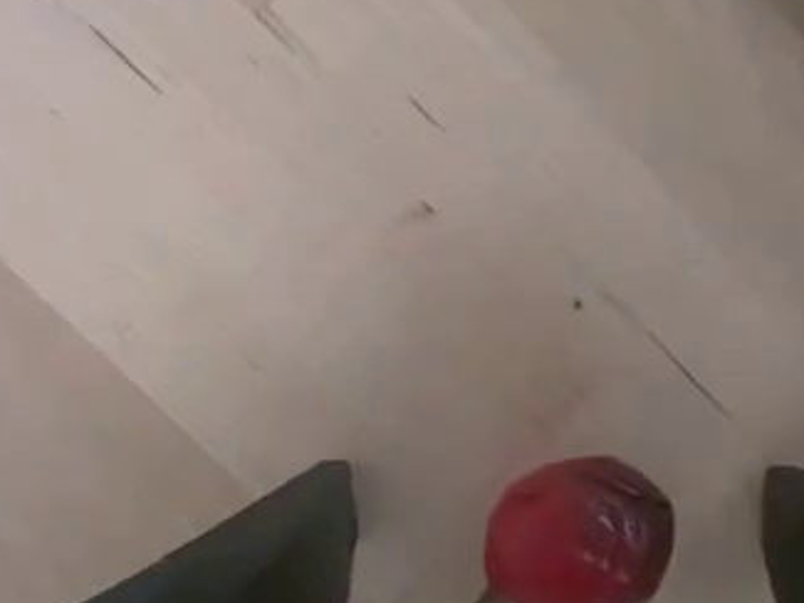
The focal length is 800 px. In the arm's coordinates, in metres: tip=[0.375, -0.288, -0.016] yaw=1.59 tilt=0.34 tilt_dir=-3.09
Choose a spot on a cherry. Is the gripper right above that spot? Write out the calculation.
Cherry: at (577, 542)
Going straight down, the gripper lands at: (565, 530)
Gap right in the image: about 0.000 m
Gap up in the image: about 0.001 m
Image right, in the arm's axes = (cos(yaw), sin(yaw)) = (cos(1.59), sin(1.59)) = (-0.019, 1.000)
Image up, in the arm's axes = (-sin(yaw), cos(yaw)) = (-1.000, -0.019)
Move = gap right * image right + gap up * image up = 0.000 * (-0.019, 1.000) + 0.001 * (-1.000, -0.019) = (-0.001, 0.000) m
Target = tip + move = (0.375, -0.288) + (-0.001, 0.000) = (0.374, -0.288) m
Length of the move = sqrt((-0.001)^2 + 0.000^2) = 0.001 m
Lined up (within 0.02 m)? 0.001 < 0.02, so yes
